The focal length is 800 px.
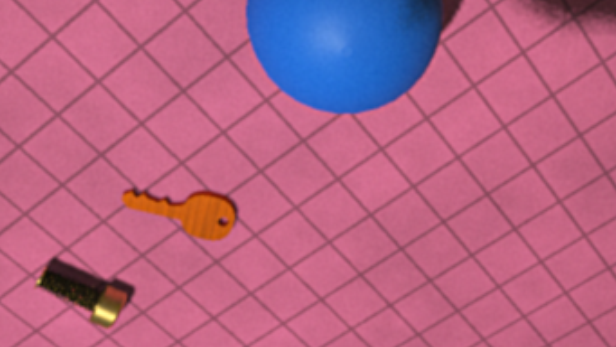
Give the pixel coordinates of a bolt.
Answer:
[85, 297]

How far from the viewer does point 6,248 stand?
1.025ft

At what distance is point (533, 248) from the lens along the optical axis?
307 mm

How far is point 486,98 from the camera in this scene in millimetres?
276

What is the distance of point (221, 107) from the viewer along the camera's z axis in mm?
281

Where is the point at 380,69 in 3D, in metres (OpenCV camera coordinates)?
(0.019, -0.028, 0.214)

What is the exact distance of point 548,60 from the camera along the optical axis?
10.59 inches

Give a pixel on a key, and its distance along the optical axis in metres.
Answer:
[190,212], 0.298 metres

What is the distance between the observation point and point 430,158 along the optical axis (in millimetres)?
289

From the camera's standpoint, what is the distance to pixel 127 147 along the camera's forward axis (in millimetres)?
290

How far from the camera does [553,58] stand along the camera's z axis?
0.269 m

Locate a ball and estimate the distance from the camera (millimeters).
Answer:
(344, 13), 206 millimeters
